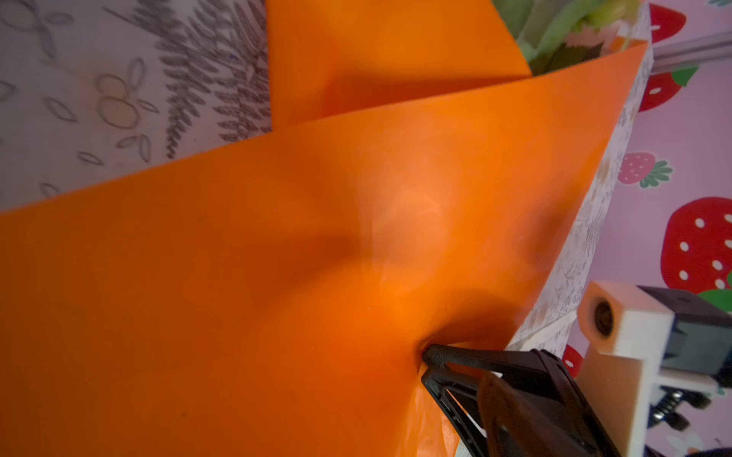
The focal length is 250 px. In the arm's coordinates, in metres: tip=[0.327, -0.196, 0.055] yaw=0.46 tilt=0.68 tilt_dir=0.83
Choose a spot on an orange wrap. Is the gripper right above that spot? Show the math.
Orange wrap: pixel (359, 227)
Going straight down, the gripper lands at: (297, 329)
Offset right in the picture ≈ 0.020 m
Offset up in the picture ≈ 0.050 m
Picture right, in the arm's axes = (cos(yaw), sin(yaw)) = (cos(0.46), sin(0.46)) = (0.896, 0.444)
Picture up, in the arm's axes = (-sin(yaw), cos(yaw)) = (-0.444, 0.896)
Move = offset right × picture right + offset up × picture up = 0.020 × (0.896, 0.444) + 0.050 × (-0.444, 0.896) = (-0.004, 0.054) m
Target = tip + move = (0.327, -0.196) + (-0.004, 0.054) = (0.323, -0.142) m
Length of the move = √((-0.004)² + 0.054²) = 0.054 m
Lined up (within 0.02 m)? 0.054 ≥ 0.02, so no
